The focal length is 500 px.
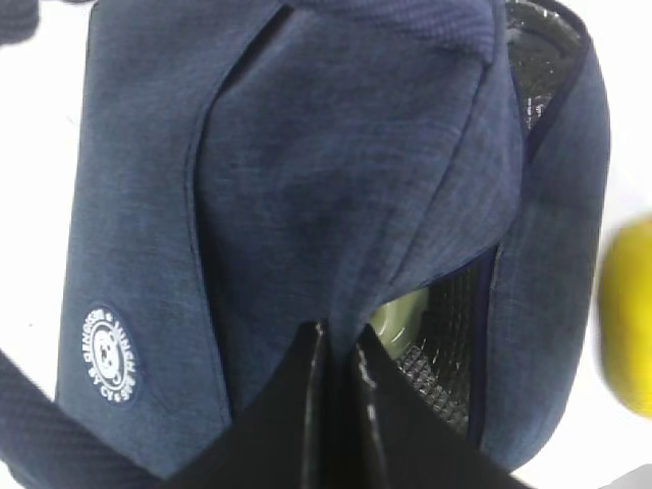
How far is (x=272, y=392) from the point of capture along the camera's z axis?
85 mm

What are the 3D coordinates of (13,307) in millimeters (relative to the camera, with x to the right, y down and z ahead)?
(-153, 39, 248)

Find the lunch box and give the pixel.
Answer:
[399, 311]

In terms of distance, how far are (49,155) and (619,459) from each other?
0.52 m

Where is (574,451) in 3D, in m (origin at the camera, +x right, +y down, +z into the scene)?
(0.211, 0.190, 0.431)

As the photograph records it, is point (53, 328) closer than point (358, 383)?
No

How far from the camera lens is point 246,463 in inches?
2.58

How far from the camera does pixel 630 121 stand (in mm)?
455

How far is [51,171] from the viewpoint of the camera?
0.837 feet

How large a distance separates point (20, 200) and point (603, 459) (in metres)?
0.49

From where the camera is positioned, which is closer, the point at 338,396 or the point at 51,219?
the point at 338,396

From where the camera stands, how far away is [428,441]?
0.233 ft

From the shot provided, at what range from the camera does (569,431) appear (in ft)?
1.41

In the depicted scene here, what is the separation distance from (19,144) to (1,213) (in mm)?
35

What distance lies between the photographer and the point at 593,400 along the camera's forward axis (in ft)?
1.45

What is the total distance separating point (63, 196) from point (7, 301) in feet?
0.19

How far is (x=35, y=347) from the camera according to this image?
0.25 m

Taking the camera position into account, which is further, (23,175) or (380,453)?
(23,175)
